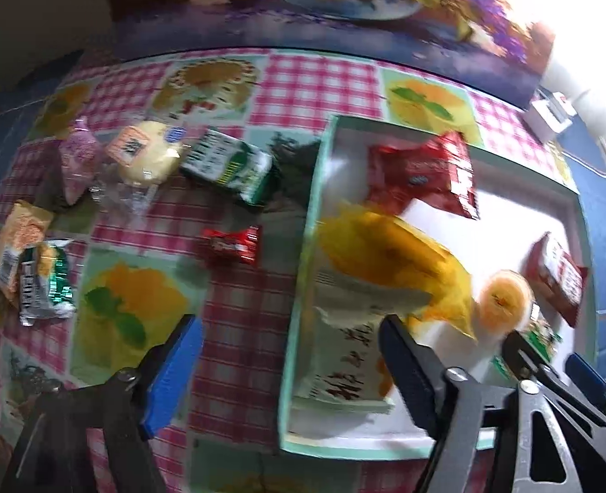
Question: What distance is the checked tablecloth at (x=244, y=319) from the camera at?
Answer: 17.9 cm.

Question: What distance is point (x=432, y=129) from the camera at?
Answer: 23.8 cm.

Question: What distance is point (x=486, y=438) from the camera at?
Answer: 14.2 cm.

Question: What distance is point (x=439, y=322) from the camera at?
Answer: 17.8 cm.

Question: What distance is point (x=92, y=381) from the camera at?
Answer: 15.5 cm.

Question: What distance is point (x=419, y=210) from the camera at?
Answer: 20.6 cm.

